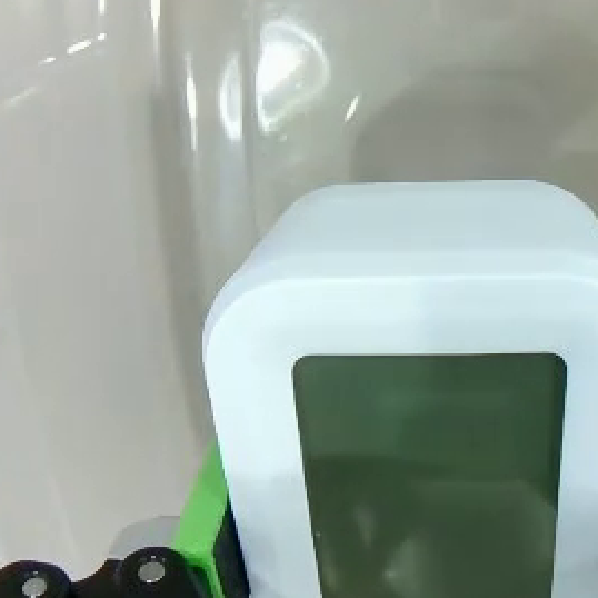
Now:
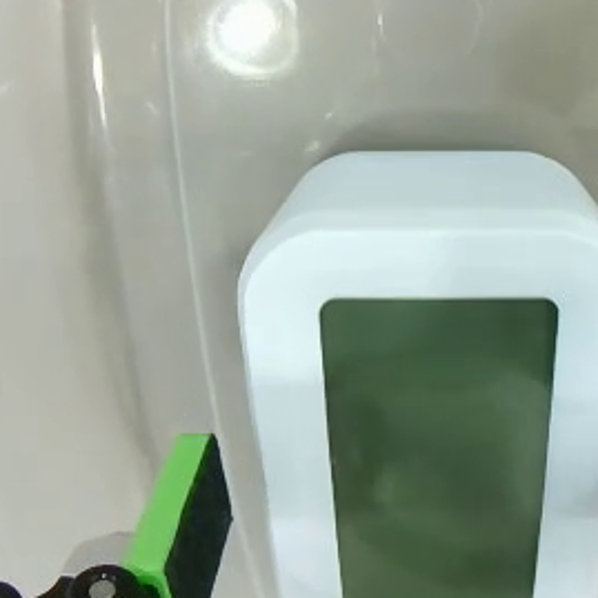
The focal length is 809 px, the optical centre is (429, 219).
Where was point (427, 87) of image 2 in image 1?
[472, 64]
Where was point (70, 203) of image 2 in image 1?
[150, 163]
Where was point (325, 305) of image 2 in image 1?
moved
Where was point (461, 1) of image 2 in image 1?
out of view
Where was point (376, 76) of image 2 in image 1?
[428, 54]
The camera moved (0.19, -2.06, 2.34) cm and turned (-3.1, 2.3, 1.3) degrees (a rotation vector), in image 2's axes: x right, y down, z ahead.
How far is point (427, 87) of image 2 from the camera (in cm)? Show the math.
Same point in image 1: (472, 64)
Lens distortion: small
Without the rotation = (472, 64) rotated by (3.1, -2.3, -1.3) degrees = (436, 18)
Parallax in y = 18 − 87 = -69 px
Pixels from centre = 18 − 219 = -201 px
Depth = (focal length × move down − pixels from centre × move ahead) ÷ parallax = (809 × (-2.06) − (-201) × 2.34) ÷ (-69) = (-1666.54 − (-470.34)) ÷ (-69) = -1196.2 ÷ (-69) = 17.3 cm
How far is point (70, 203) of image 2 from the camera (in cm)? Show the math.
Same point in image 1: (150, 163)
Lens distortion: too large to triangulate
Depth by eye ≈ 17.9 cm
